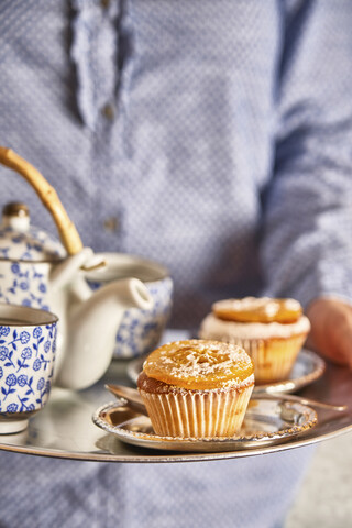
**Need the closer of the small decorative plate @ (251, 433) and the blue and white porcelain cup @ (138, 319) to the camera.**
the small decorative plate

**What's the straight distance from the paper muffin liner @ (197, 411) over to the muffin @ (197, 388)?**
1.5 cm

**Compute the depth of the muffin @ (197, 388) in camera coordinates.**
71.1 cm

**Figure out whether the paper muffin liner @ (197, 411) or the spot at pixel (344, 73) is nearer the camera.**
the paper muffin liner @ (197, 411)

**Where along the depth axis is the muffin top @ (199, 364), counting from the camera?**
72.0 cm

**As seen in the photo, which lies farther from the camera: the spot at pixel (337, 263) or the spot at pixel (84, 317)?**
the spot at pixel (337, 263)

